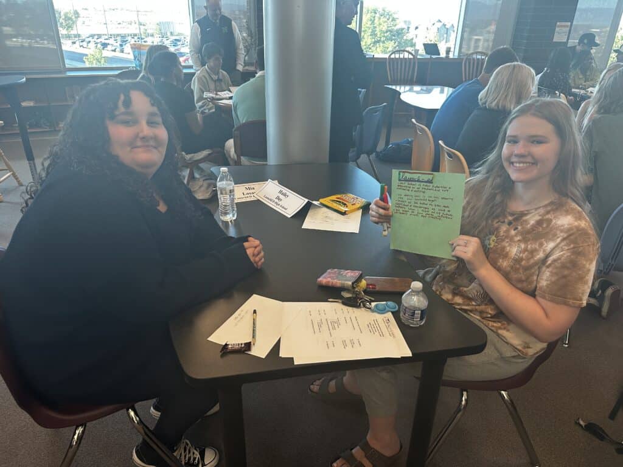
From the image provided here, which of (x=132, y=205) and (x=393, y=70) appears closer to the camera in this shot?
(x=132, y=205)

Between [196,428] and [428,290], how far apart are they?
3.48 feet

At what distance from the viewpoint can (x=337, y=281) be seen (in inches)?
45.4

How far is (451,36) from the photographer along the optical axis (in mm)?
6945

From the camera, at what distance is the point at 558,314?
43.2 inches

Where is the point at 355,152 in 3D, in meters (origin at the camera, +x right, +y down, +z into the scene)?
(0.40, -0.73, 3.81)

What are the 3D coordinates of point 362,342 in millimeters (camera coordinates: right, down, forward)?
(117, 246, 959)

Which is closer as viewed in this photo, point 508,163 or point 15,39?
point 508,163

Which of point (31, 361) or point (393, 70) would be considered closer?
point (31, 361)

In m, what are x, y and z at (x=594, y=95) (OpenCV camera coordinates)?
(1.63, -0.79, 2.43)

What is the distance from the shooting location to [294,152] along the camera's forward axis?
2258 mm

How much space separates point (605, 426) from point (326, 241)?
138 centimetres

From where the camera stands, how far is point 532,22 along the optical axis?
5.71 m

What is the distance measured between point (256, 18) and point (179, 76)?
297 cm

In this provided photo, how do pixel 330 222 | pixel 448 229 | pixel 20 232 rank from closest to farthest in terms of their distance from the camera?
pixel 20 232 < pixel 448 229 < pixel 330 222

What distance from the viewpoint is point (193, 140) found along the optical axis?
11.3ft

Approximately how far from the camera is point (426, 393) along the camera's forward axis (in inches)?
43.2

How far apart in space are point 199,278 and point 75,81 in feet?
19.3

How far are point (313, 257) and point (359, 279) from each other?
0.71ft

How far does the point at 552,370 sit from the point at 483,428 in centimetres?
56

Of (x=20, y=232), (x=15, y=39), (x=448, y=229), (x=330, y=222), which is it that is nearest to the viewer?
(x=20, y=232)

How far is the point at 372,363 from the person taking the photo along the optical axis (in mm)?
922

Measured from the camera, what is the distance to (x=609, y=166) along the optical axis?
2166 mm
